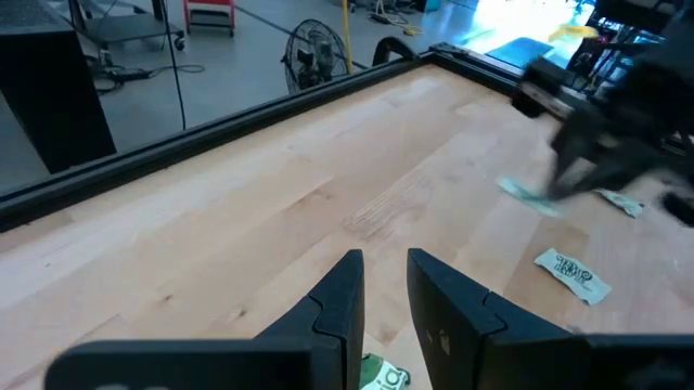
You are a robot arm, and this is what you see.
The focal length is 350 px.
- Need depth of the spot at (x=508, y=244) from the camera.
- Somewhere near 32.4 cm.
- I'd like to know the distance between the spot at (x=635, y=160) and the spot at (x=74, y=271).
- 39.7 cm or so.
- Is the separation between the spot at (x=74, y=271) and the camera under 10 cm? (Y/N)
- N
